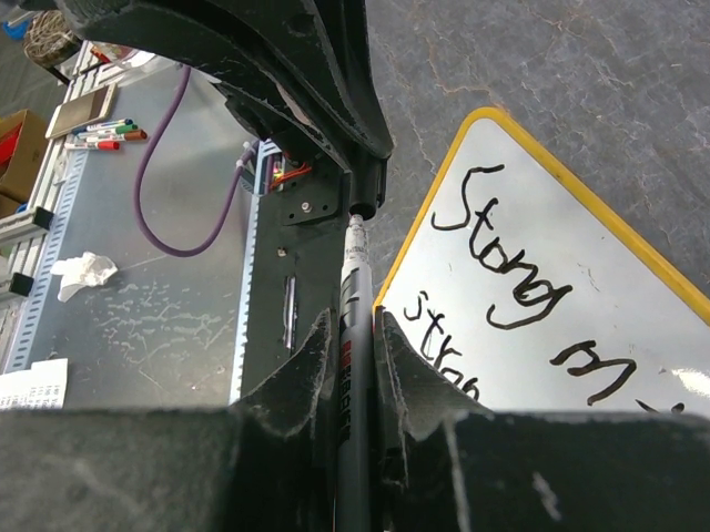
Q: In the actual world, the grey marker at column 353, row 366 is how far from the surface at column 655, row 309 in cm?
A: Close to 14.6 cm.
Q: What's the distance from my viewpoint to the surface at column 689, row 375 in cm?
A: 18.5 cm from the camera.
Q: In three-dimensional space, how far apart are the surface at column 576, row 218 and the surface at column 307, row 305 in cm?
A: They're about 28.9 cm apart.
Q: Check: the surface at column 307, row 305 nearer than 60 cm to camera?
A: yes
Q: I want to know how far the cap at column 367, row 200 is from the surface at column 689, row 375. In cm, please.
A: My estimate is 14.4 cm.
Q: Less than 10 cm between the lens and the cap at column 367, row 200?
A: no
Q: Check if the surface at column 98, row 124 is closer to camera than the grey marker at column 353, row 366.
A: no
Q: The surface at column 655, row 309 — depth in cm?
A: About 19.4 cm.
